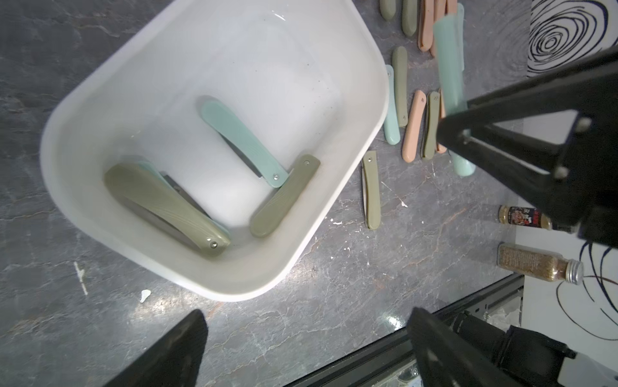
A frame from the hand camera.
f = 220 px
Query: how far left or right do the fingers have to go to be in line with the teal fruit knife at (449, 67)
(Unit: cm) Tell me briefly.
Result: From here, 8 centimetres right.
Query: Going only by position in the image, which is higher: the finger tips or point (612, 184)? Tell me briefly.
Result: Point (612, 184) is higher in the image.
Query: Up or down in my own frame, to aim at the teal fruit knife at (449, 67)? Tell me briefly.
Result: Up, in the camera frame.
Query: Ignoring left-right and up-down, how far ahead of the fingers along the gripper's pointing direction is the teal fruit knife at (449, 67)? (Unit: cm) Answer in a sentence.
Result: It's 8 centimetres.
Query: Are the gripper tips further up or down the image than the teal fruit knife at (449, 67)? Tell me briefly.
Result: The gripper tips are further down in the image.
